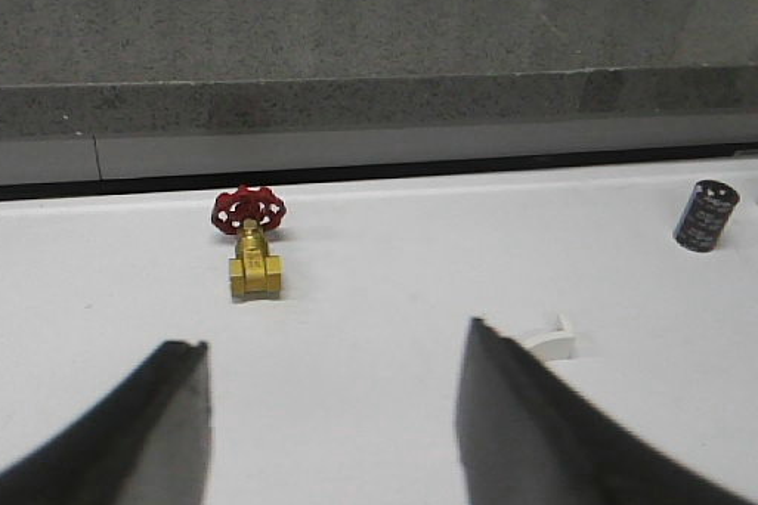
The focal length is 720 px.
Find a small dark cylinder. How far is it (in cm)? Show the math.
Position in the image: (711, 204)
Opposite edges: (688, 249), (722, 183)
Size in pixels = √((722 - 688)² + (249 - 183)²) = 74 px
True size ≈ 5.2 cm
Depth = focal length · true size / size in pixels = 720 · 5.2 / 74 = 50.6 cm
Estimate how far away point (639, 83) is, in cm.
54.6
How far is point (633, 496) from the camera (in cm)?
7.2
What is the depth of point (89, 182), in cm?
55.7
